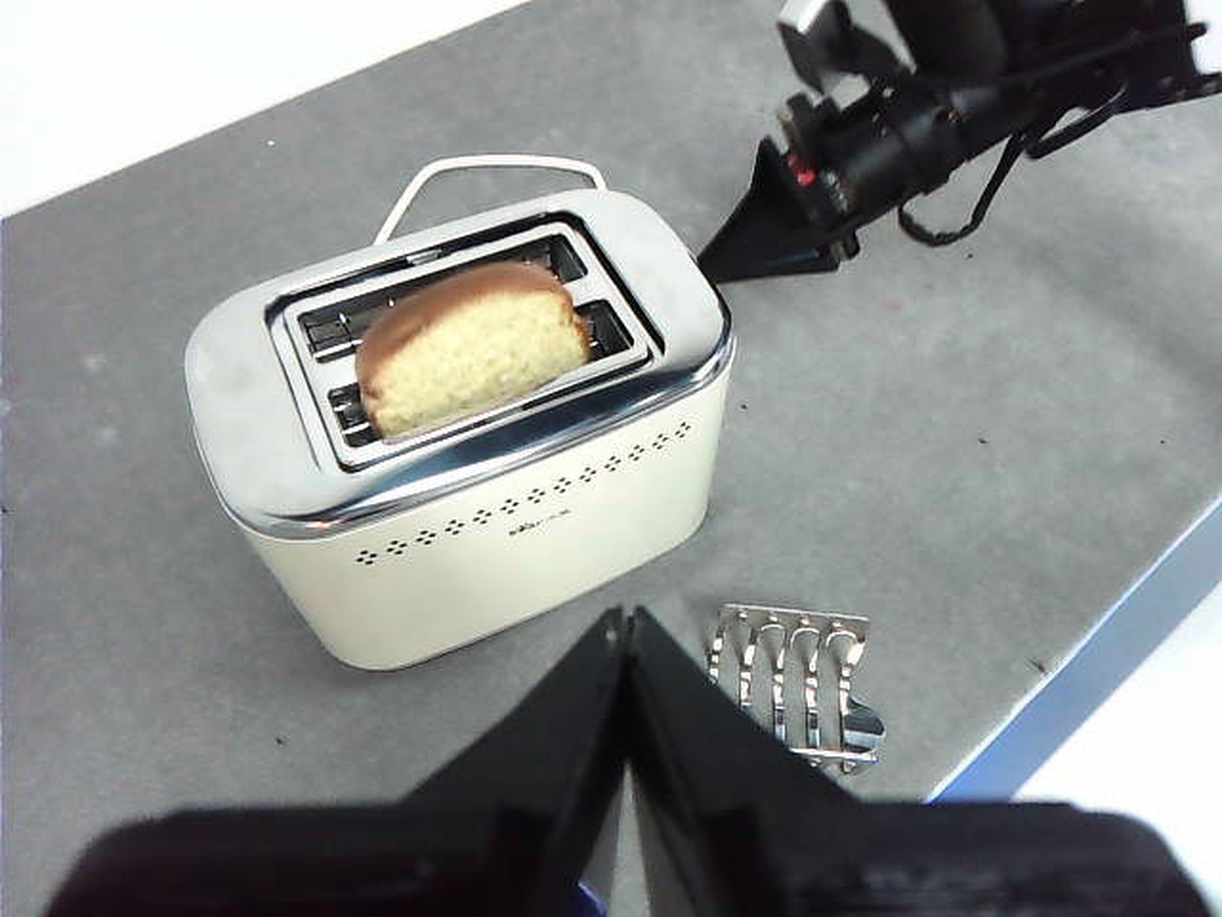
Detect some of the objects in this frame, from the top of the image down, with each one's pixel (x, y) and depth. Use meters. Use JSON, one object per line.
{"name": "bread slice", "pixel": [478, 339], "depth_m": 0.373}
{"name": "white toaster", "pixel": [407, 551], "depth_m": 0.384}
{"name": "metal toast rack", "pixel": [772, 660], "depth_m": 0.509}

